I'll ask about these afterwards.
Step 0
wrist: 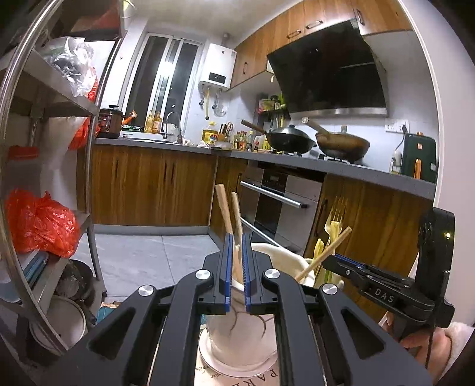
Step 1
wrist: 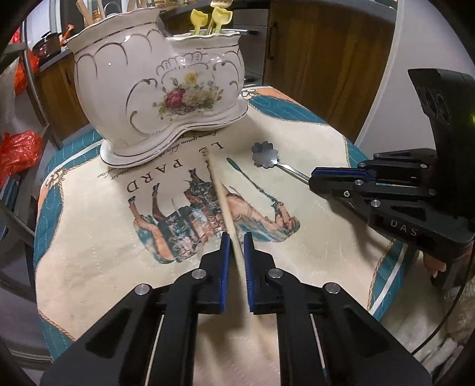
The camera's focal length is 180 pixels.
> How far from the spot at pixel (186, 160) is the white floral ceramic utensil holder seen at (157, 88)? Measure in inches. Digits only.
3.2
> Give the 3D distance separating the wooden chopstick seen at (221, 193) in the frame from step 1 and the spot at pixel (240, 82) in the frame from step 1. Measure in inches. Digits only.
4.6
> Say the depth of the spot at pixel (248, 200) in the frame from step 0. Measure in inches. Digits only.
43.5
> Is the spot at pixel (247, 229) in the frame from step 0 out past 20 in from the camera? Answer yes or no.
Yes.
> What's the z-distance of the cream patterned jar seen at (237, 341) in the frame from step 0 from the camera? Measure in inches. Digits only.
4.5
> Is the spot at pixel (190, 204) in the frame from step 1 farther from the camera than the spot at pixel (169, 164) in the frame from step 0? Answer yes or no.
No.
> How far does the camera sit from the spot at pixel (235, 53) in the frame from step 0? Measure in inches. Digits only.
67.1
